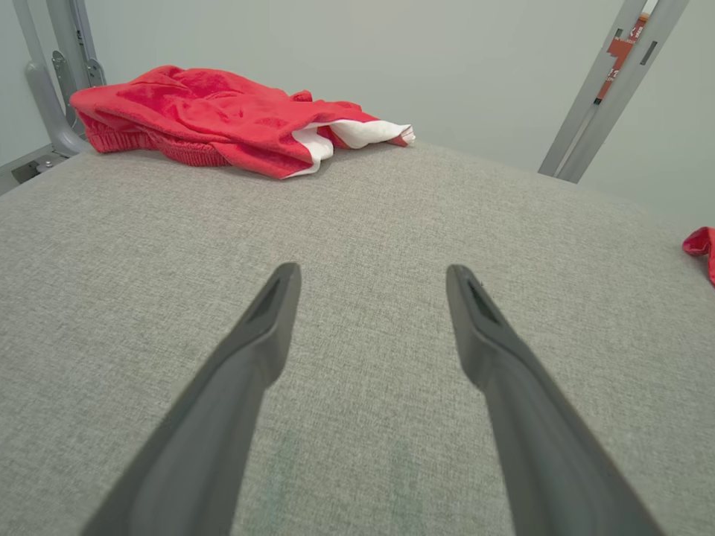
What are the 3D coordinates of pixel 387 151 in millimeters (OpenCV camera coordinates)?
(30, -117, 359)

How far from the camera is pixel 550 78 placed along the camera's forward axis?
1.921 ft

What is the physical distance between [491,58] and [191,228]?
0.586 metres

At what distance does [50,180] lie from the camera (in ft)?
0.882

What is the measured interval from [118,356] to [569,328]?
243mm

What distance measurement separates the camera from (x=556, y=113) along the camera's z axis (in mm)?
616

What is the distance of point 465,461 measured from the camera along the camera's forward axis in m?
0.158

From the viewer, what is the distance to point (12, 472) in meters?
0.134

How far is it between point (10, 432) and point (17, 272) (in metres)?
0.095

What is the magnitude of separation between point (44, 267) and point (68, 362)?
0.070m

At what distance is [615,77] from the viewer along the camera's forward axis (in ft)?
1.828

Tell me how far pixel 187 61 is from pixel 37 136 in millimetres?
344

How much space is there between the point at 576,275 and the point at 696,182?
23.61 inches

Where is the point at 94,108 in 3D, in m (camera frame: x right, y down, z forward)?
(-0.202, -0.123, 0.269)

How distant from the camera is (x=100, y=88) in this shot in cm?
29.2

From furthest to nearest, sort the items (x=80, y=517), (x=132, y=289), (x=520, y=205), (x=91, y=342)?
(x=520, y=205)
(x=132, y=289)
(x=91, y=342)
(x=80, y=517)

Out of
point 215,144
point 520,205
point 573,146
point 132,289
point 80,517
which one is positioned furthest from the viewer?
point 573,146

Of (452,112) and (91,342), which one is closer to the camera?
(91,342)

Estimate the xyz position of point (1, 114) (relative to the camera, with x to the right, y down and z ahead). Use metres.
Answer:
(-0.663, -0.286, 0.637)

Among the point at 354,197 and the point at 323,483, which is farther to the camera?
the point at 354,197

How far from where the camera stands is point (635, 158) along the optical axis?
61.8 cm

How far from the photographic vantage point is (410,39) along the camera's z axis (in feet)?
1.979
